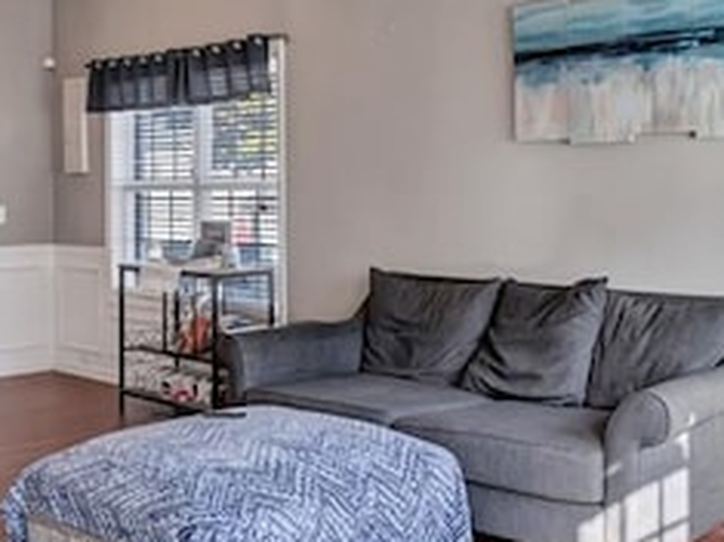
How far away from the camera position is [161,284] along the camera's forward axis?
274 inches

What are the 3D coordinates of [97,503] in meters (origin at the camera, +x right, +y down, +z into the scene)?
(-0.72, 0.64, 3.21)

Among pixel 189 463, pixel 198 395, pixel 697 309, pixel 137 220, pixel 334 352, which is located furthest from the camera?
pixel 137 220

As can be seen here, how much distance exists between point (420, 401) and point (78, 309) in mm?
4160

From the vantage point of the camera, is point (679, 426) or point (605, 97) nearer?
point (679, 426)

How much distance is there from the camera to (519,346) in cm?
431

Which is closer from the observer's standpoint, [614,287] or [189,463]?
[189,463]

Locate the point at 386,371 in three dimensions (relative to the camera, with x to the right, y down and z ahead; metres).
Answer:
(0.12, 0.44, 4.88)

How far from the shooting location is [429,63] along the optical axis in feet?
17.1

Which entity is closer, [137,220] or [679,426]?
[679,426]

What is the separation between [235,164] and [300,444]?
11.1 ft

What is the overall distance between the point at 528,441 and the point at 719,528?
36.0 inches

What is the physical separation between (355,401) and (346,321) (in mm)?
1002

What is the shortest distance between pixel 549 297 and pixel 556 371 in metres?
0.40

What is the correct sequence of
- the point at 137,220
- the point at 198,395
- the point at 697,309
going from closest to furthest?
the point at 697,309 → the point at 198,395 → the point at 137,220

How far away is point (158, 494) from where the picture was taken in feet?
10.2

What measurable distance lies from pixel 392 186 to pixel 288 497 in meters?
2.63

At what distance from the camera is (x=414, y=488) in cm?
338

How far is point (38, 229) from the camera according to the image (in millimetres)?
7977

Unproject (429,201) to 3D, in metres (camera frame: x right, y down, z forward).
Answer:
(0.34, -0.33, 5.26)

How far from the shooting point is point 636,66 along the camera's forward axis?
432cm

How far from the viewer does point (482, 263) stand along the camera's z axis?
5028 mm

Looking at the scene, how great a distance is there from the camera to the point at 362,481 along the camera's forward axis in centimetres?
325
